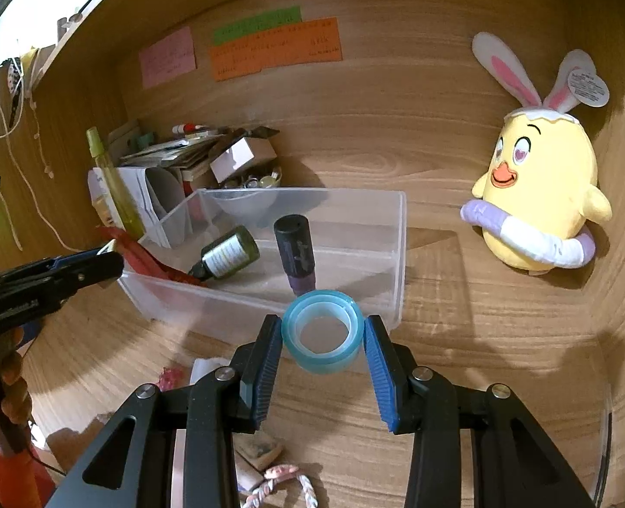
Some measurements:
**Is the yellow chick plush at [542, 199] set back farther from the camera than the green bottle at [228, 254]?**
No

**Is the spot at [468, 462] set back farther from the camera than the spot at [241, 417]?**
Yes

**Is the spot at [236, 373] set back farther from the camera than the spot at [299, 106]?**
No

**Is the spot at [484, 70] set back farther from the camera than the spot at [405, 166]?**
No

